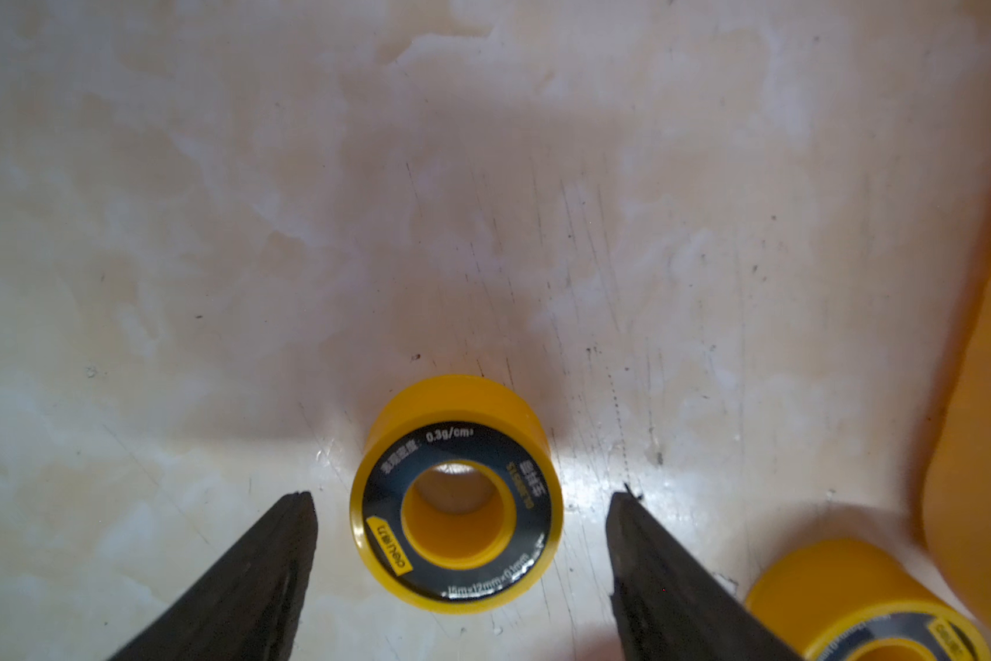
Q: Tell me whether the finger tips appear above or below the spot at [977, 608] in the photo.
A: Above
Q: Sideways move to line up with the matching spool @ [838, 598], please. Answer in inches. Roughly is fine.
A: Right 4 in
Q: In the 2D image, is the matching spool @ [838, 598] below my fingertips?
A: Yes
